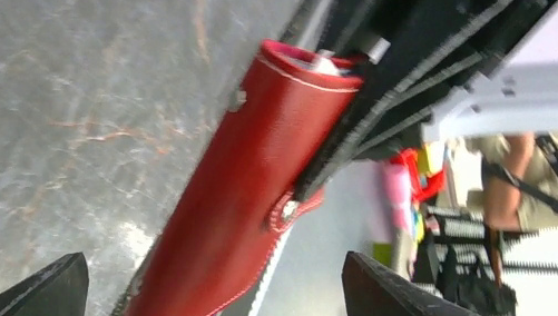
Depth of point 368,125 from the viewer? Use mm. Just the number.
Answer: 160
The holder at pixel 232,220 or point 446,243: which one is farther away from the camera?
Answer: point 446,243
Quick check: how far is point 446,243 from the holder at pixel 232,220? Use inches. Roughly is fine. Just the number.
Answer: 152
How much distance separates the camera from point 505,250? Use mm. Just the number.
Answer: 3757
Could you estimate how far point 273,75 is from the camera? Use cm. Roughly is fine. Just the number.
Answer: 13
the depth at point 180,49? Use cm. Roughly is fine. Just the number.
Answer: 39
